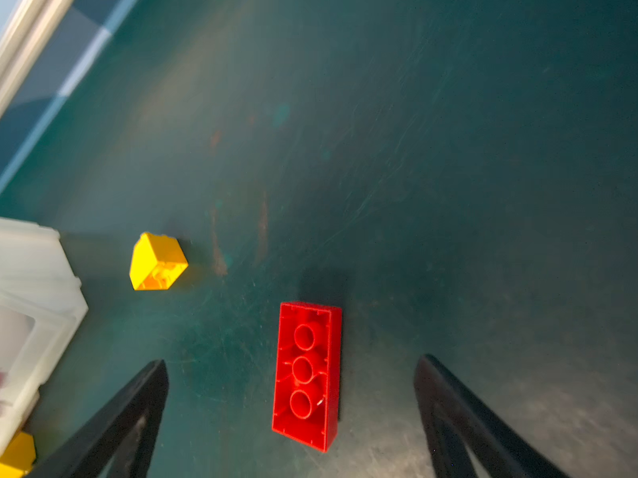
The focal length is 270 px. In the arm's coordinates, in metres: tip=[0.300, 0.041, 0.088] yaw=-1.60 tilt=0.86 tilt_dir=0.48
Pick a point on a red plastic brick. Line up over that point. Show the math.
Red plastic brick: at (307, 389)
Where the gripper would land: (332, 346)
Gap right in the image ≈ -0.014 m
Gap up in the image ≈ -0.022 m
Image right, in the arm's axes = (cos(yaw), sin(yaw)) = (cos(-1.60), sin(-1.60)) = (-0.029, -1.000)
Image up, in the arm's axes = (-sin(yaw), cos(yaw)) = (1.000, -0.029)
Move = gap right × image right + gap up × image up = -0.014 × (-0.029, -1.000) + (-0.022) × (1.000, -0.029) = (-0.022, 0.015) m
Target = tip + move = (0.300, 0.041) + (-0.022, 0.015) = (0.278, 0.056) m
Distance to move = √((-0.022)² + 0.015²) = 0.027 m
Lined up to begin with (within 0.02 m)? 0.027 ≥ 0.02, so no
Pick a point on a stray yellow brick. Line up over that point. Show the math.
Stray yellow brick: at (158, 263)
Where the gripper would land: (332, 346)
Gap right in the image ≈ -0.132 m
Gap up in the image ≈ 0.048 m
Image right, in the arm's axes = (cos(yaw), sin(yaw)) = (cos(-1.60), sin(-1.60)) = (-0.029, -1.000)
Image up, in the arm's axes = (-sin(yaw), cos(yaw)) = (1.000, -0.029)
Move = gap right × image right + gap up × image up = -0.132 × (-0.029, -1.000) + 0.048 × (1.000, -0.029) = (0.052, 0.131) m
Target = tip + move = (0.300, 0.041) + (0.052, 0.131) = (0.352, 0.172) m
Distance to move = √(0.052² + 0.131²) = 0.141 m
Lined up to begin with (within 0.02 m)? 0.141 ≥ 0.02, so no
